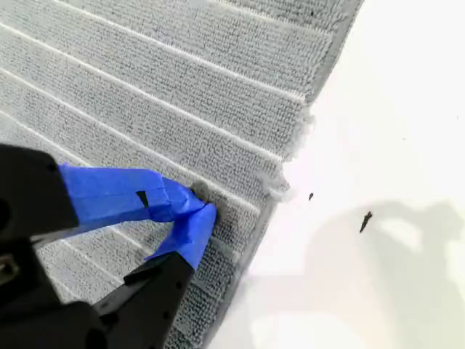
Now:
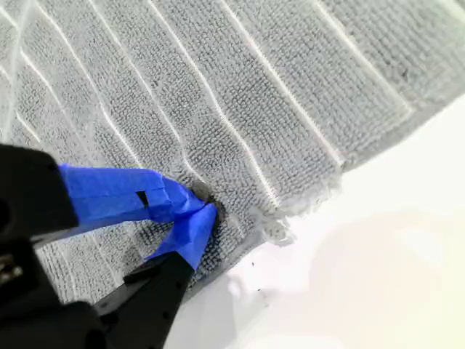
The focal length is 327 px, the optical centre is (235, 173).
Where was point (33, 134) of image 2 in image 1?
hidden
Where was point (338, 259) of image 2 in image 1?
out of view
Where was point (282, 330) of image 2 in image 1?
out of view
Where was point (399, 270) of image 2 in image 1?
out of view
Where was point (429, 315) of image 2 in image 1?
out of view
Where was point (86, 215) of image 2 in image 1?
on the gripper
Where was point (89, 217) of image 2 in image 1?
on the gripper
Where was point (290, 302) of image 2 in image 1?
out of view
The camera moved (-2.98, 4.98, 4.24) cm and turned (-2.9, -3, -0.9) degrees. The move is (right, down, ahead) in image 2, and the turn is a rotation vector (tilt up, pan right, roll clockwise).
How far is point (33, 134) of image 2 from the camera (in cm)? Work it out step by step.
In image 1: hidden, so can't triangulate
Depth by eye ≈ 18.7 cm
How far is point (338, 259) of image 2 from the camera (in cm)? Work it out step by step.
In image 1: out of view, so can't triangulate
Depth by eye ≈ 11.8 cm
